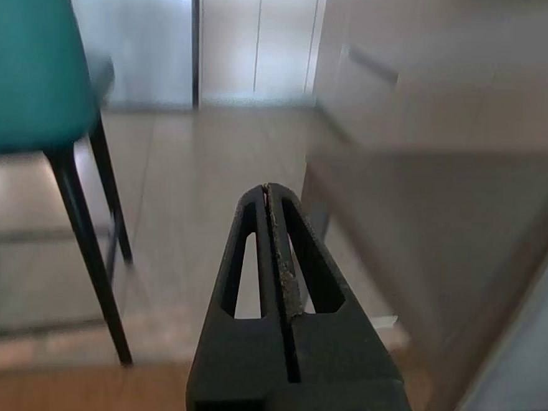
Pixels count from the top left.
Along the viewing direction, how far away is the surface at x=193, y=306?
About 42.7 in
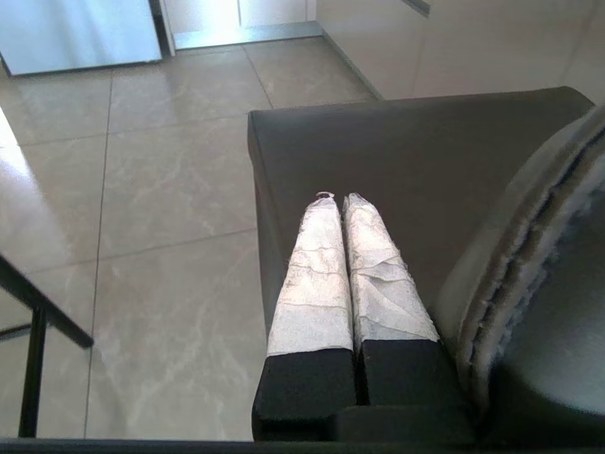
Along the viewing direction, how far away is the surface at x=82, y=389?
About 31.7 in
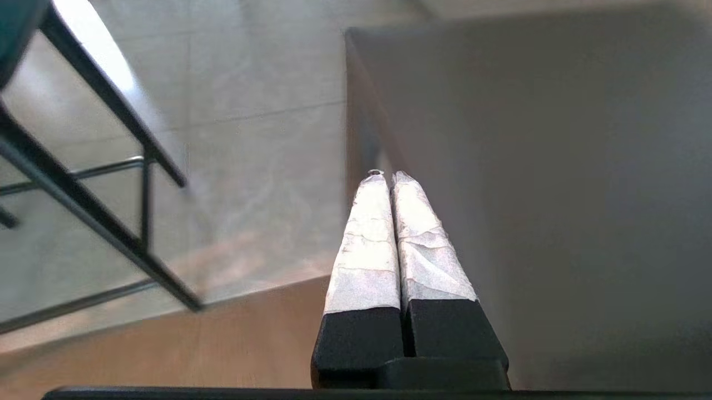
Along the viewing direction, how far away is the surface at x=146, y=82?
About 49.1 in
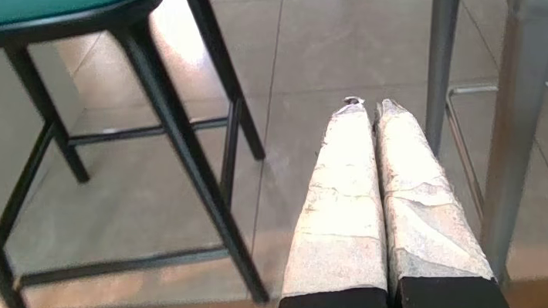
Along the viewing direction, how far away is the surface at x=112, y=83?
About 59.3 in
